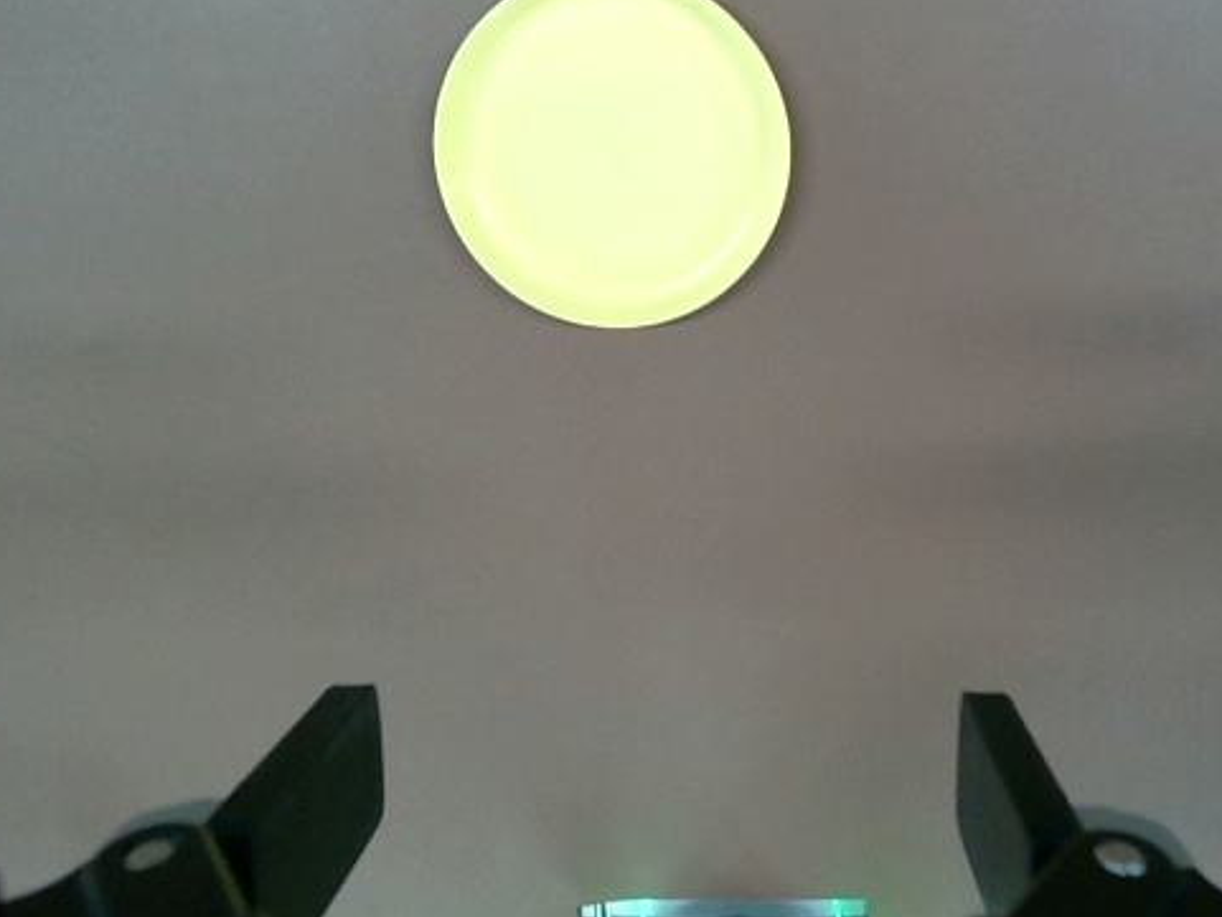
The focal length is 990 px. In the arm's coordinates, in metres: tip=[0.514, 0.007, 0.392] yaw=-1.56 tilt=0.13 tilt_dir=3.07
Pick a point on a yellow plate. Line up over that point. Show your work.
Yellow plate: pixel (611, 148)
Going straight down, the gripper lands at: (725, 295)
Error right in the picture: about -0.059 m
Error up in the picture: about 0.082 m
Picture right, in the arm's axes = (cos(yaw), sin(yaw)) = (cos(-1.56), sin(-1.56)) = (0.011, -1.000)
Picture up, in the arm's axes = (-sin(yaw), cos(yaw)) = (1.000, 0.011)
Move = error right * picture right + error up * picture up = -0.059 * (0.011, -1.000) + 0.082 * (1.000, 0.011) = (0.081, 0.060) m
New position = tip + move = (0.514, 0.007) + (0.081, 0.060) = (0.595, 0.067) m
Length of the move = sqrt(0.081^2 + 0.060^2) = 0.101 m
Lined up before moving (within 0.02 m)? 0.101 >= 0.02, so no
